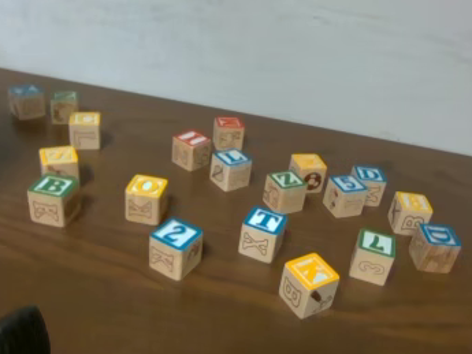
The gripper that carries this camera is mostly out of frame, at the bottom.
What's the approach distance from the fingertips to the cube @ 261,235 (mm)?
About 230 millimeters.
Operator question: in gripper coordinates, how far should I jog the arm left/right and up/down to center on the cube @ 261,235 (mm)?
It's 4 millimeters left and 111 millimeters down in the gripper's frame.
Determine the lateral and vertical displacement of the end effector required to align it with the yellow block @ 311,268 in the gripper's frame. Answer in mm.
Go 31 millimeters right and 114 millimeters down.
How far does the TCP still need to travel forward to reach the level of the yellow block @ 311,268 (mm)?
I'd say 190 millimeters.
